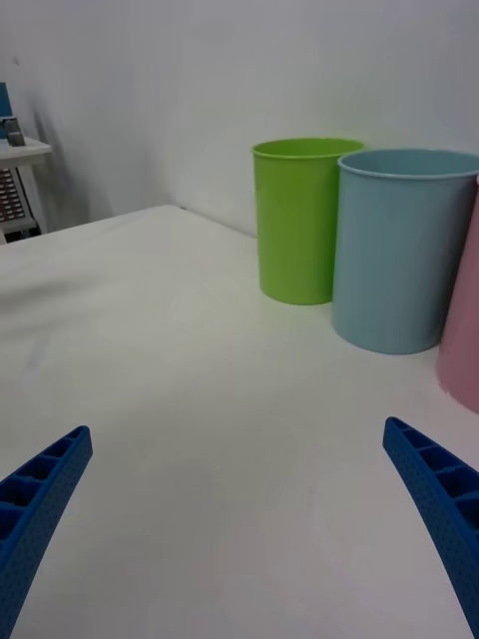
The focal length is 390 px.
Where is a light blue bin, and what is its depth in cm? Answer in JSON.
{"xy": [401, 234], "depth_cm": 40.5}
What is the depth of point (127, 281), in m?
0.712
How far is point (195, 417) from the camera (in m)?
0.423
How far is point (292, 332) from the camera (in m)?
0.543
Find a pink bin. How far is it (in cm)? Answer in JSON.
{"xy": [458, 364], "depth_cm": 41.0}
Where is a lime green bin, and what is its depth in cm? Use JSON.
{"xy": [296, 194], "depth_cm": 50.9}
